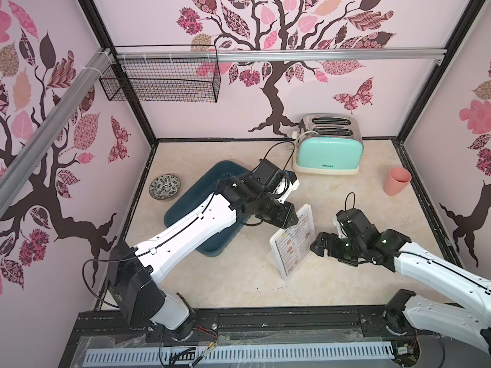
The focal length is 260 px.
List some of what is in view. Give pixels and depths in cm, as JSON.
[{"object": "black wire basket", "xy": [142, 73], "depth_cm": 96.4}]
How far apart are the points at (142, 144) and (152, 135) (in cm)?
5.9
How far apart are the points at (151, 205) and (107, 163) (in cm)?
21.6
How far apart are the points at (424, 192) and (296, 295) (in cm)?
70.7
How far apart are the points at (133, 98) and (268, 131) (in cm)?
58.8
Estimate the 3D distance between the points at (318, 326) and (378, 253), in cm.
34.3
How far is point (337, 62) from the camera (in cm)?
100.5
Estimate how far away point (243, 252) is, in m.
0.898
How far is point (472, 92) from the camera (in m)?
0.856
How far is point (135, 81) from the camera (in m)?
1.230
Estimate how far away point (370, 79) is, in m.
1.067
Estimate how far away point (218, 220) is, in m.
0.490
